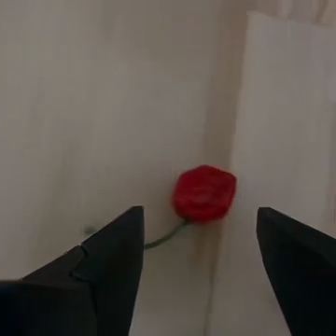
**Question:** Check whether the thin stem at 167,237 sits less than 1 centimetre away from the jaw tips. Reply YES or NO.
**Answer:** NO.

